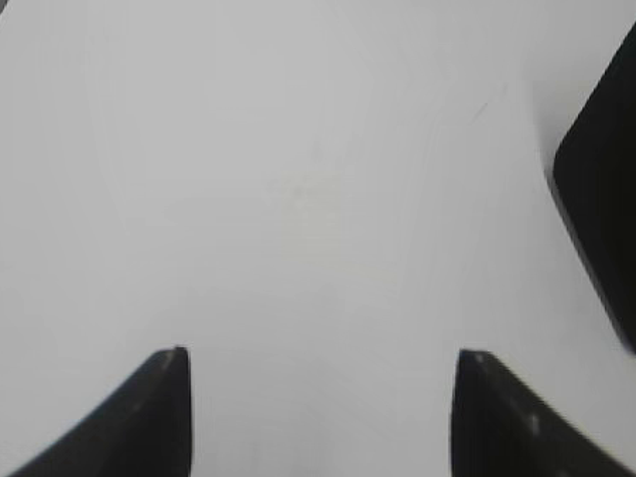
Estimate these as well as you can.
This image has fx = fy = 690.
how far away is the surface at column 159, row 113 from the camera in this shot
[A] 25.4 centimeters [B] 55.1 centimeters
[B]

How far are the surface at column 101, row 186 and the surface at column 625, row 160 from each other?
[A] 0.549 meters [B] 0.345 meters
[B]

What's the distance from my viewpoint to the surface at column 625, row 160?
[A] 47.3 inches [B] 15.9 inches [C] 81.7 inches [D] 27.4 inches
[B]

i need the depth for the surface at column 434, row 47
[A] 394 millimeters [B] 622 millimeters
[B]

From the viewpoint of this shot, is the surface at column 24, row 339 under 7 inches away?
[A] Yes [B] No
[B]

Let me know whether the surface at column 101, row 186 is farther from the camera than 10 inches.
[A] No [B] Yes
[B]

